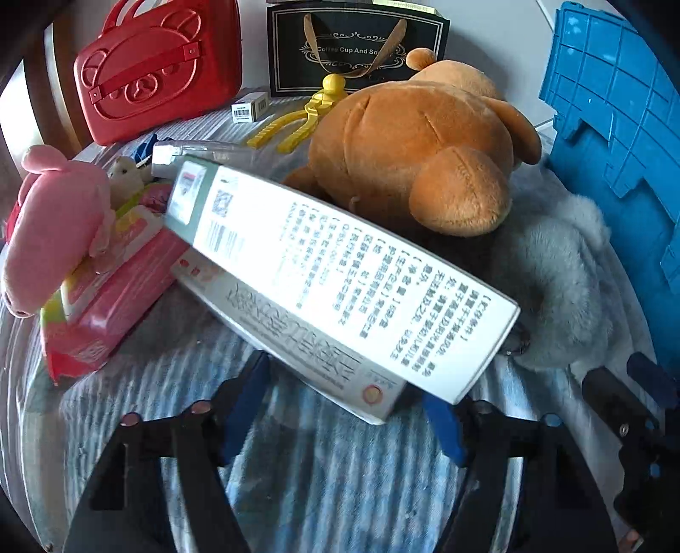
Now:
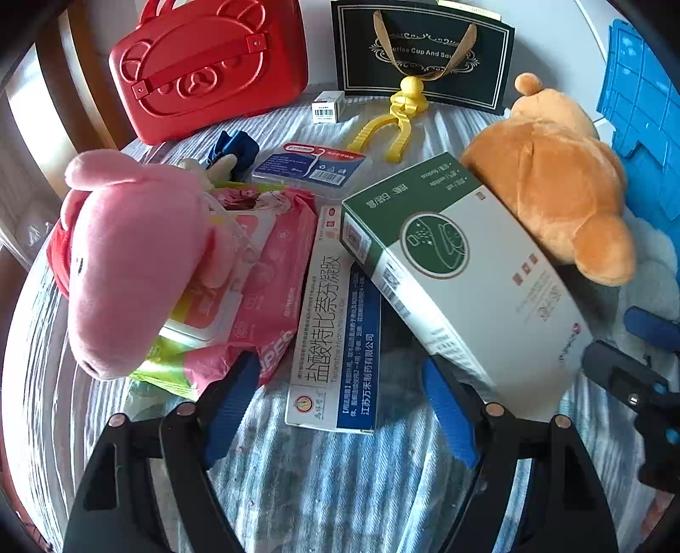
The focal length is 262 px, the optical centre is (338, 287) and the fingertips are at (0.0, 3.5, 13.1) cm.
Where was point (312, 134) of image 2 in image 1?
[228, 133]
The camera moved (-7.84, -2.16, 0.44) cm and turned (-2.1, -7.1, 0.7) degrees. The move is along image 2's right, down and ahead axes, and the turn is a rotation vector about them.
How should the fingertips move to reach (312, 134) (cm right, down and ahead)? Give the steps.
Match in image 1: (228, 133)
Lens distortion: too large to triangulate
Depth ≈ 27.1 cm
Right of the camera ≈ -3.1 cm
Down from the camera ≈ -18.0 cm
Offset = (right, down, depth) - fingertips = (-3.1, -18.0, 27.1) - (0.0, 3.5, 13.1) = (-3.1, -21.5, 14.0) cm
Between the fingers? no
